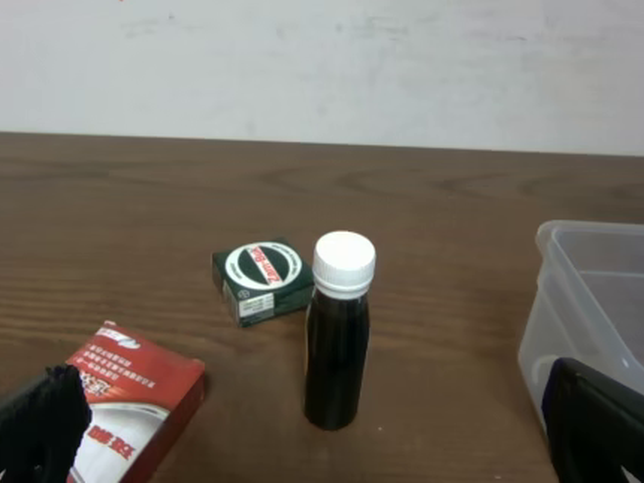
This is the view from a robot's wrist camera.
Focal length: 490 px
Euclidean distance, fingertips → the small green box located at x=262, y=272? A rough figure will do.
257 mm.

If the gripper were to line up with the bottle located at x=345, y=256, would it shift left or right?
Right.

Distance from the jaw tips to the bottle along the approach axis? A rough figure will do.
126 mm.

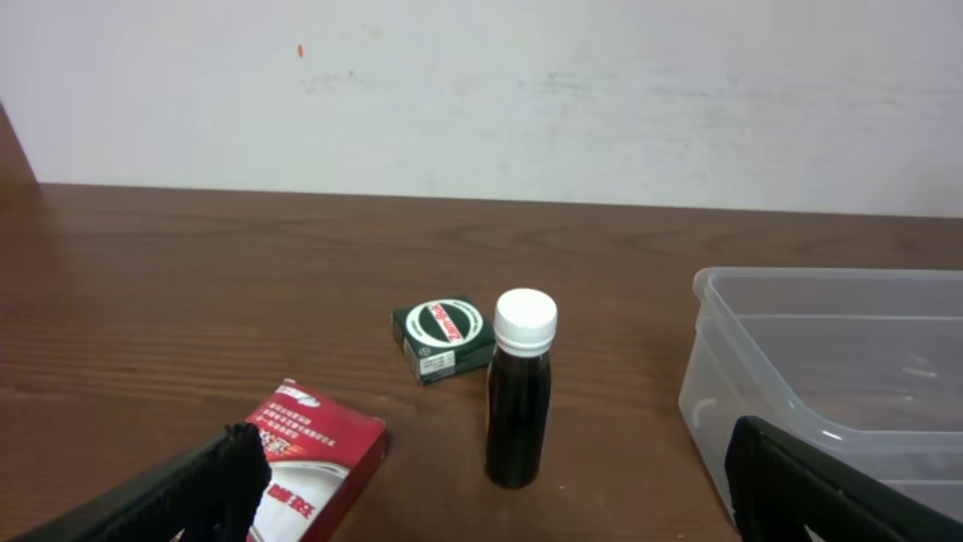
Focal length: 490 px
Euclidean distance, fingertips → the small green box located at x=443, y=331? A rough figure will do.
256 mm.

If the gripper were to line up with the bottle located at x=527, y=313, would it shift left or right?
Right.

Distance from the jaw tips to the bottle along the approach axis? A rough figure will do.
127 mm.

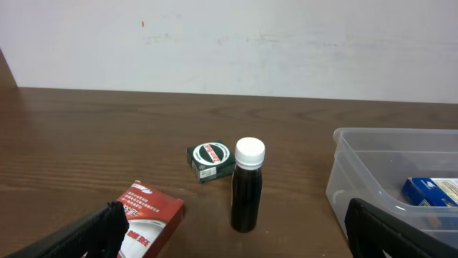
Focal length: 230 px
Euclidean distance, fingertips → the bottle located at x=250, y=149? A rough figure will do.
136 mm.

If the gripper were to line up with the small green box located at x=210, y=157, would it shift left or right?
Left.

Distance from the jaw tips to the small green box along the approach axis? A rough figure will do.
226 mm.

